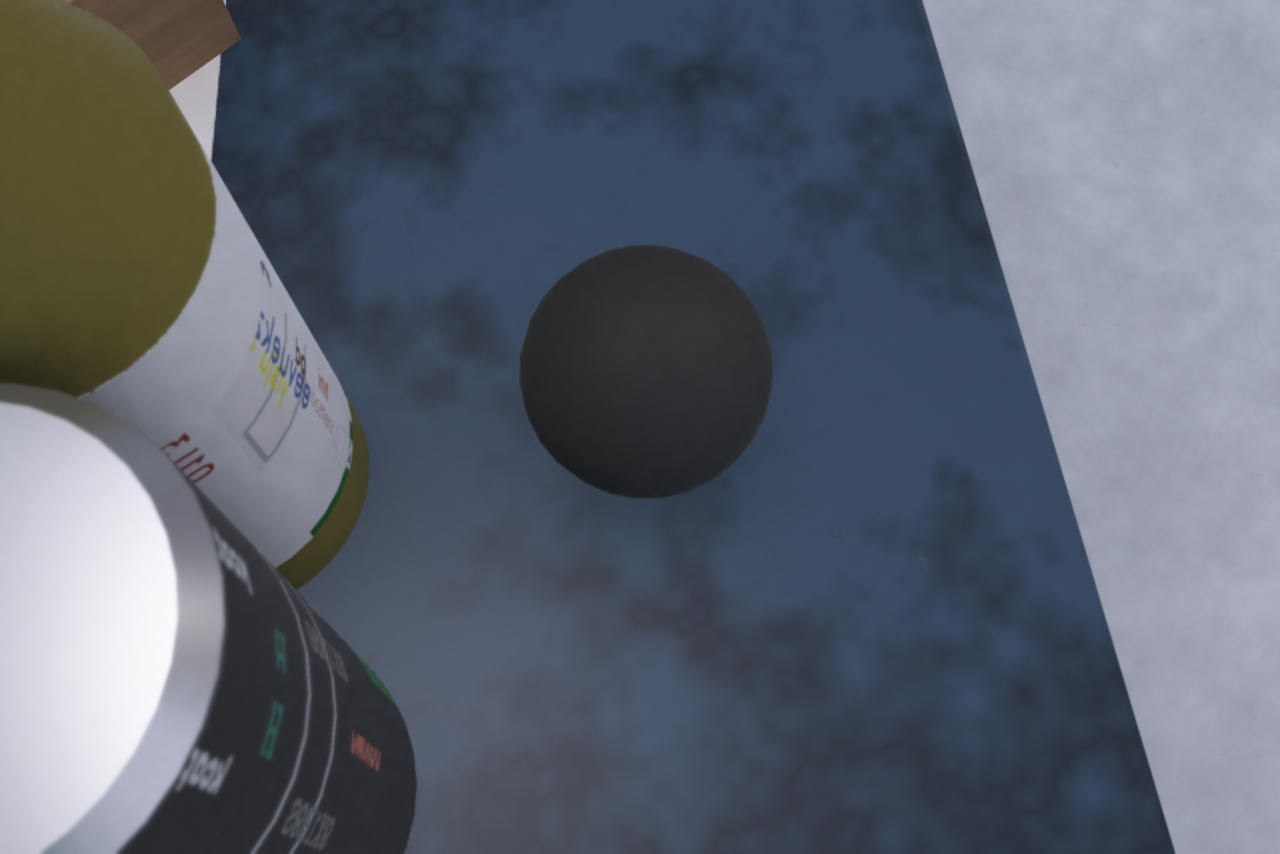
Operator: depth from camera for the ball at pixel [646, 371]
(in m) Number only.
Robot: 0.252
Operator: Could you tell me how far apart the point at [80, 0] and the ball at pixel [646, 371] really are (m)? Number only.
Robot: 0.149
Operator: Can you tell me whether the point at [497, 399] or the point at [157, 298] is closer to the camera?
Robot: point at [157, 298]
Operator: What's the depth to the point at [80, 0] (m)? Number only.
Robot: 0.300
Operator: Please tell me the depth of the point at [27, 623] as seen from the camera. (in m) Number only.
Robot: 0.160
Operator: I'd like the distance from the camera to the point at [644, 738]. (in m) Number only.
Robot: 0.273
